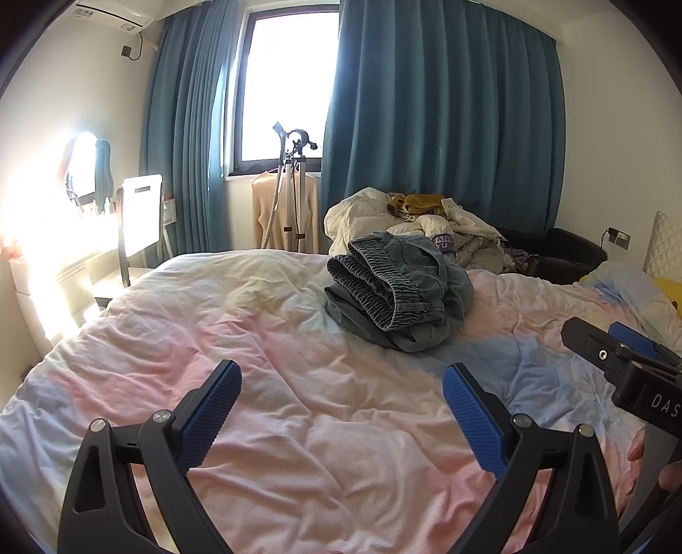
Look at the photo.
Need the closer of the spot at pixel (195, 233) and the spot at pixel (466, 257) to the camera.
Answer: the spot at pixel (466, 257)
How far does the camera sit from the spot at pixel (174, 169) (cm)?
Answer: 135 cm
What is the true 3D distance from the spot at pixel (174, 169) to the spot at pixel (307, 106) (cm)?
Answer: 98 cm
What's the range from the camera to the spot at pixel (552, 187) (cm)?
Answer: 132 cm
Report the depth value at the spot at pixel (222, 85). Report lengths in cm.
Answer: 116 cm
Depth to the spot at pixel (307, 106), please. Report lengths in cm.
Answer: 137 cm
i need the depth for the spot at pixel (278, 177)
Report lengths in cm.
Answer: 122 cm
